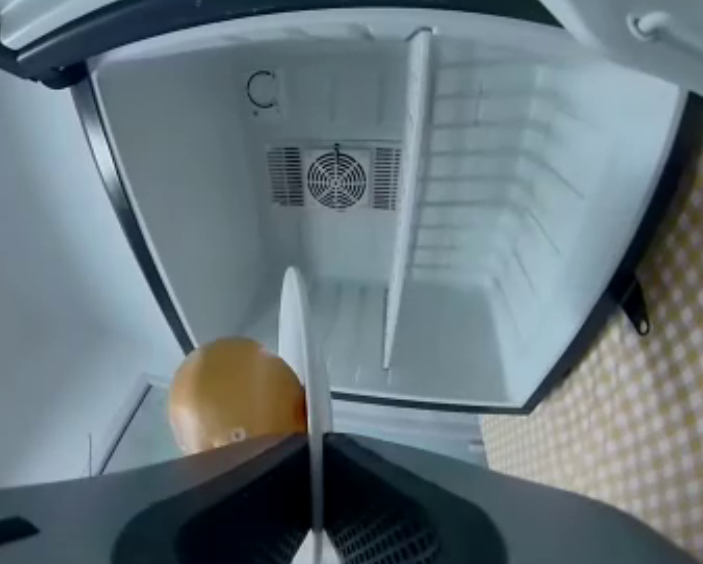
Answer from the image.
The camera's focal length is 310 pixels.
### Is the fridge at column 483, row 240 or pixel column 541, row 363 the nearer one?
pixel column 541, row 363

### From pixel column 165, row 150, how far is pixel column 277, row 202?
~22.3 centimeters

